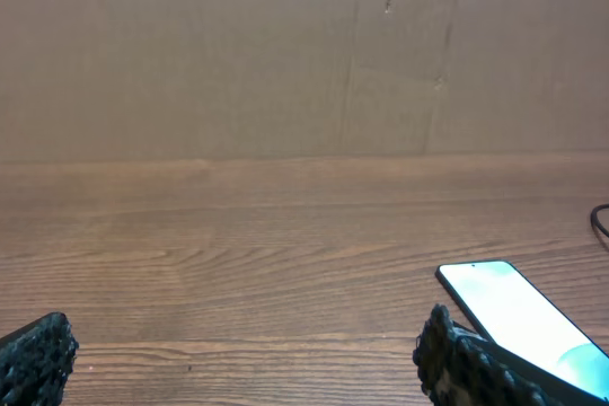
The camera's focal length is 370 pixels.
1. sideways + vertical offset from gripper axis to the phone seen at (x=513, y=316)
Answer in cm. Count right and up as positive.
+22.0, -14.7
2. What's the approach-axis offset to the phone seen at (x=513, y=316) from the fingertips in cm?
16.2
